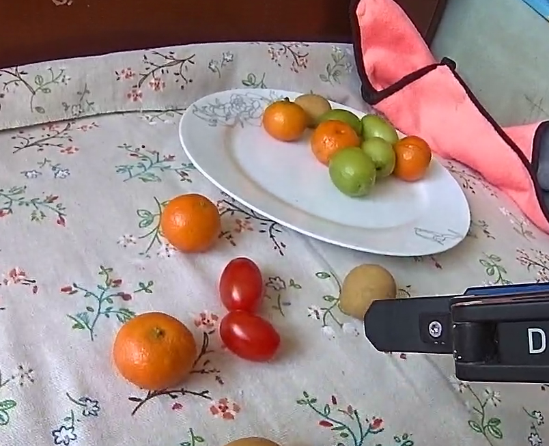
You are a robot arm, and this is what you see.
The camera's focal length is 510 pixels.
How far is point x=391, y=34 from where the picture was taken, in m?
0.443 m

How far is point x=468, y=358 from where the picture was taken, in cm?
12.3 cm

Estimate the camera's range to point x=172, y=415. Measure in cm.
18.6 cm

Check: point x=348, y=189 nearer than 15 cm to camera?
No

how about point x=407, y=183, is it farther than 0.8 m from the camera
No

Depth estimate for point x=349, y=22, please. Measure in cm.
46.3 cm

